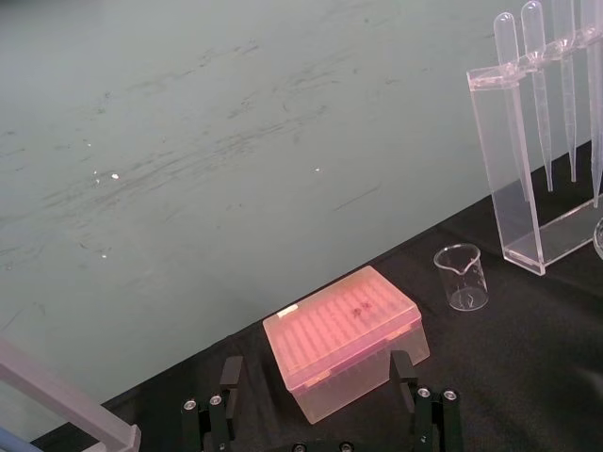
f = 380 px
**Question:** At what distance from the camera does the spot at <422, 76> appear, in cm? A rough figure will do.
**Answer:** 68 cm

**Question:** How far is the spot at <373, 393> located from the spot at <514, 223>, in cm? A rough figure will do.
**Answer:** 20 cm

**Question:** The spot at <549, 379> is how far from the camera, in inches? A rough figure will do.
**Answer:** 10 in

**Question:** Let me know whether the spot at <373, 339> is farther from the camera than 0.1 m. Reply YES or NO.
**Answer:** YES

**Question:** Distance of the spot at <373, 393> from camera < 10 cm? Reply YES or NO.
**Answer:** NO

